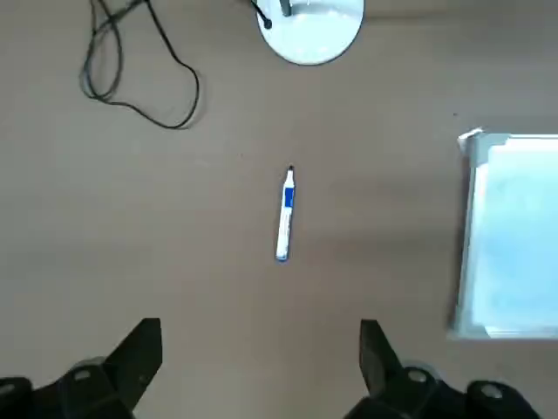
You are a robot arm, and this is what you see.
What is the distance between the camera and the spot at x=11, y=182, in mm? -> The distance from the camera to the spot at x=11, y=182 is 487 mm.
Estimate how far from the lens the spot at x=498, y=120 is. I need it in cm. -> Along the camera's viewing axis, the spot at x=498, y=120 is 45.9 cm out.
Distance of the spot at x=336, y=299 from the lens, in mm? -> The spot at x=336, y=299 appears at a camera distance of 502 mm.
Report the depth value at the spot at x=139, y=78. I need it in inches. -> Relative to the camera, the spot at x=139, y=78 sits at a depth of 18.2 in.
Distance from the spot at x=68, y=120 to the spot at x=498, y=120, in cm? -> Taking depth into account, the spot at x=498, y=120 and the spot at x=68, y=120 are 59.7 cm apart.
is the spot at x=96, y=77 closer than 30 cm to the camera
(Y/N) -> N
